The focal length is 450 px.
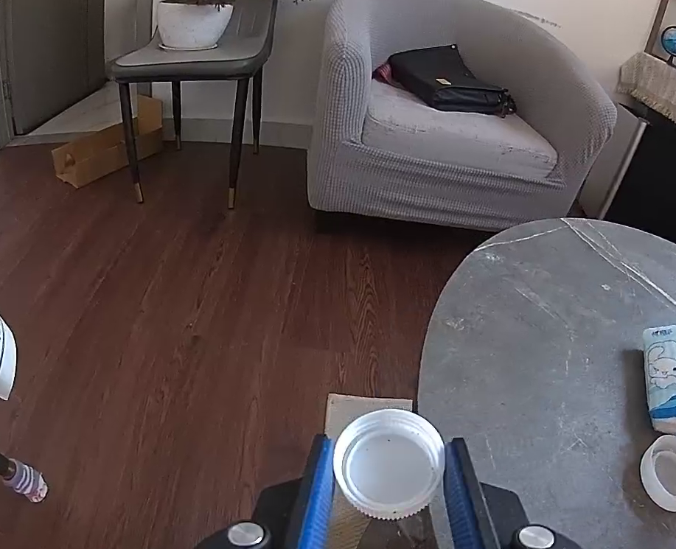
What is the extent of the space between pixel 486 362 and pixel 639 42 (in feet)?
5.699

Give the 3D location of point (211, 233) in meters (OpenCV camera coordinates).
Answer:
(-0.337, -0.115, 1.181)

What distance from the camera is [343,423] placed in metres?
0.765

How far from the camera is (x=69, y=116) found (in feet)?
6.269

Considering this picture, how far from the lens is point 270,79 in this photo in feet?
4.878

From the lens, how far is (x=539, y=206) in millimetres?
1068

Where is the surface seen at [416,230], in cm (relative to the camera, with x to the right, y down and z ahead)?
(22.5, -13.0, 129.3)

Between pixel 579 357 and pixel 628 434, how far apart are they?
0.054 metres

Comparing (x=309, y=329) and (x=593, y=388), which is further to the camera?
(x=309, y=329)

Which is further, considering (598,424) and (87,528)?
(87,528)

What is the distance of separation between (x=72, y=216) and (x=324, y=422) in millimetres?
1016

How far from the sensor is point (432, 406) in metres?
0.191

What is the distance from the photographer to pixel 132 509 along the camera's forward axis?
1.947ft

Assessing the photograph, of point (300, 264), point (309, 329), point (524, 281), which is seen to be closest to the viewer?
point (524, 281)

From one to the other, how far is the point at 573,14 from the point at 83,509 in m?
1.906

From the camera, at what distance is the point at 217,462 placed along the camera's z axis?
26.83 inches

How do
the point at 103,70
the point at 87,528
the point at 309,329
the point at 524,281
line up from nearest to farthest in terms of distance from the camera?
the point at 524,281, the point at 87,528, the point at 309,329, the point at 103,70

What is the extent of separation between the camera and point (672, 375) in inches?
7.61

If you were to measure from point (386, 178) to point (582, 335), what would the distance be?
2.733 feet

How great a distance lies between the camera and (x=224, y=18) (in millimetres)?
1111

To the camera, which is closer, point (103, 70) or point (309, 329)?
point (309, 329)

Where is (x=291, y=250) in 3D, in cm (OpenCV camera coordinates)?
(-11.9, -6.3, 115.4)

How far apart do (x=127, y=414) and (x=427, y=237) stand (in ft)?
2.966
